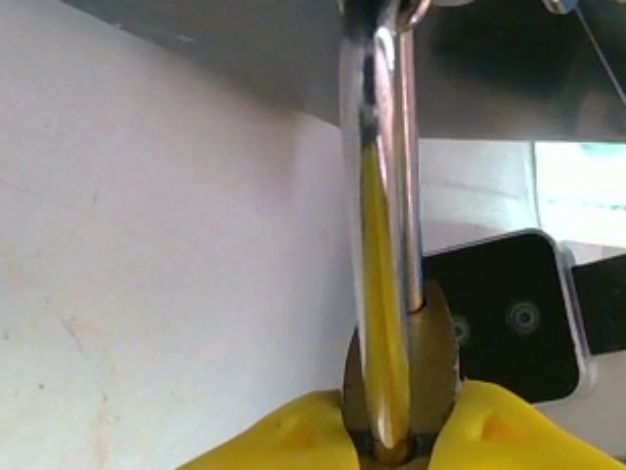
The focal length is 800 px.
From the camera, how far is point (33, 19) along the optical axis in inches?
4.83

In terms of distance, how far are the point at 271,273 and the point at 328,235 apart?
2.7cm

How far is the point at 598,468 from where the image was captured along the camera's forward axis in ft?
0.242

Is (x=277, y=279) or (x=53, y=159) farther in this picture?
(x=277, y=279)

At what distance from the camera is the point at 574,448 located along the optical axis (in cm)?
7.8

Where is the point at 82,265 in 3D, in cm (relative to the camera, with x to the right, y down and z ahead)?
(-3.9, 0.5, 14.1)

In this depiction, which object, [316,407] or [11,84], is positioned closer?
[316,407]

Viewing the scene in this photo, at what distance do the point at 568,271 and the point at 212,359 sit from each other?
8.8 centimetres

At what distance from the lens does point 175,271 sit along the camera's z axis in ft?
0.535

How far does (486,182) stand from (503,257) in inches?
5.54

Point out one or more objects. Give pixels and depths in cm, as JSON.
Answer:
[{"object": "padlock", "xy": [417, 359], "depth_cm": 8.7}]

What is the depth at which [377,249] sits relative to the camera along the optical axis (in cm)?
7.4

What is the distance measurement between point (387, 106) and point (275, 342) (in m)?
0.138

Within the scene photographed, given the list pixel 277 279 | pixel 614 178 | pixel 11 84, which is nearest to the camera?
pixel 11 84

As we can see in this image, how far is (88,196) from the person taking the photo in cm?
13.9

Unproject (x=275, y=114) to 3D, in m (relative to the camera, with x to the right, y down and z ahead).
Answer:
(-0.008, -0.028, 0.185)

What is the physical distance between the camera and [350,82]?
6.9 cm

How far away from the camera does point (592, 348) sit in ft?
0.635
